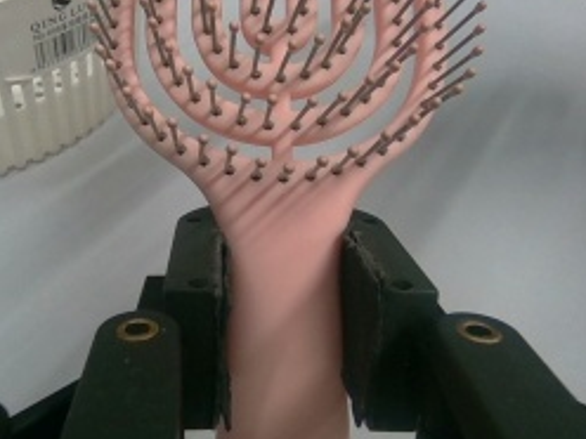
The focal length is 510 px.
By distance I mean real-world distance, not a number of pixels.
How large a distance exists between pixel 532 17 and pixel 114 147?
32.8cm

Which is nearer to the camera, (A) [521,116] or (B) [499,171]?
(B) [499,171]

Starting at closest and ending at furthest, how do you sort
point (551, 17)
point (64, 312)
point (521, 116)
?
point (64, 312) → point (521, 116) → point (551, 17)

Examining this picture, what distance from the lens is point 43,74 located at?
169 millimetres

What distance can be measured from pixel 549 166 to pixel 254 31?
233 mm

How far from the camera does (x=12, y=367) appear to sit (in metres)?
0.150

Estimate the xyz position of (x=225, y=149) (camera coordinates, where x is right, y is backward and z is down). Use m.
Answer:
(-0.012, -0.089, -0.012)

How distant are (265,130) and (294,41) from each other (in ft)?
0.052

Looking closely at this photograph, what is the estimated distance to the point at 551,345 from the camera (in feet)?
0.671

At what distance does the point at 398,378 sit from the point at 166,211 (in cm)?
14.3

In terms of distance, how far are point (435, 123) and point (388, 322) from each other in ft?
0.736

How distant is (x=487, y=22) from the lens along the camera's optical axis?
1.230 ft

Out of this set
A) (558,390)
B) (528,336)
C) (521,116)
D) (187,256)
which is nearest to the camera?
(558,390)

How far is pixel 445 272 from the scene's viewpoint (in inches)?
8.52

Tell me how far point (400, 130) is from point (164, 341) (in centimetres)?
5.2

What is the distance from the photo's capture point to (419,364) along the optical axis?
0.258ft

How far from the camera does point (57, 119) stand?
19.1 cm

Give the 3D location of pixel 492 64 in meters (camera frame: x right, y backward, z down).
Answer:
(0.124, -0.337, -0.097)

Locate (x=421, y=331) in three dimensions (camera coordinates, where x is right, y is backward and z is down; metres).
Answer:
(0.019, -0.078, 0.017)

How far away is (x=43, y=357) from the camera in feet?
0.505

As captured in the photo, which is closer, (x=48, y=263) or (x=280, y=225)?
(x=280, y=225)

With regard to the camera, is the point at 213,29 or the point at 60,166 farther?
the point at 60,166

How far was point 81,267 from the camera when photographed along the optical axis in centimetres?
17.7
